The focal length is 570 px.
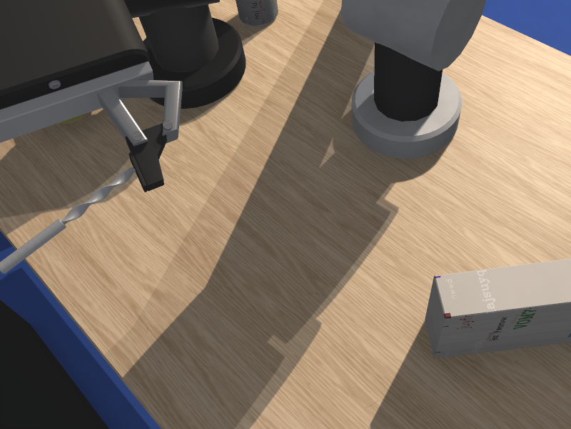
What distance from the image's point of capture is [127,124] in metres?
0.267

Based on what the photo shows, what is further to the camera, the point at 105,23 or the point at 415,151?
the point at 415,151

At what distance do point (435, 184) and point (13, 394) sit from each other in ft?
2.107

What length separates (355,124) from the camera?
2.045ft

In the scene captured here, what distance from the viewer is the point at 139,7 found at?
1.934 ft

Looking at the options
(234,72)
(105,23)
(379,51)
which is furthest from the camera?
(234,72)

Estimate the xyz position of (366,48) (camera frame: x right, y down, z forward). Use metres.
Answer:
(0.101, -0.205, 0.713)

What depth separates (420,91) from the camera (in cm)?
56.1

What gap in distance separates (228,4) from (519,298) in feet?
1.875

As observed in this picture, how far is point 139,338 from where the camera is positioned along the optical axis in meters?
0.533

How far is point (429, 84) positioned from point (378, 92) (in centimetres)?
5.3

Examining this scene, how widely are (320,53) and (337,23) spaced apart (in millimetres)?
59

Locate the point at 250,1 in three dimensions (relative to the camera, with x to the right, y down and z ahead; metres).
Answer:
(-0.044, -0.268, 0.725)

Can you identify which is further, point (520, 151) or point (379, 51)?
point (520, 151)

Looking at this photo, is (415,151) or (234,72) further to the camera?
(234,72)

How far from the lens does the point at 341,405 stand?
0.478 metres

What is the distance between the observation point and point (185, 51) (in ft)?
2.139

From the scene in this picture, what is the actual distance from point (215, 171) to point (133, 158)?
1.205ft

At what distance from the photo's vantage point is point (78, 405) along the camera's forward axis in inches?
46.08

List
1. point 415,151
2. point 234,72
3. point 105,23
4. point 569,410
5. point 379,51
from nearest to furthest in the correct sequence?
point 105,23
point 569,410
point 379,51
point 415,151
point 234,72

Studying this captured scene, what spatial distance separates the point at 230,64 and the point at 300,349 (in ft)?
1.142

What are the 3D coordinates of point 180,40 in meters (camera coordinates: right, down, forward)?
(-0.116, -0.194, 0.639)

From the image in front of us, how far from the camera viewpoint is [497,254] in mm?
538
